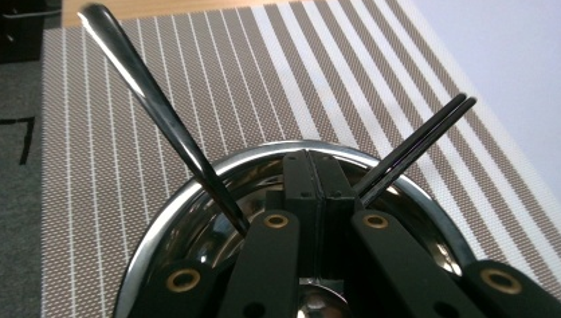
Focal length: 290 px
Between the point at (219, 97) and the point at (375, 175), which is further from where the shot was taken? the point at (219, 97)
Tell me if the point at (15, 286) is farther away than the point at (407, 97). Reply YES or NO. YES
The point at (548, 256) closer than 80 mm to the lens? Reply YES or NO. NO
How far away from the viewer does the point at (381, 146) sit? about 195 mm
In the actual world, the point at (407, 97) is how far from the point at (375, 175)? about 142 mm
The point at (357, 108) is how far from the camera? about 207 mm
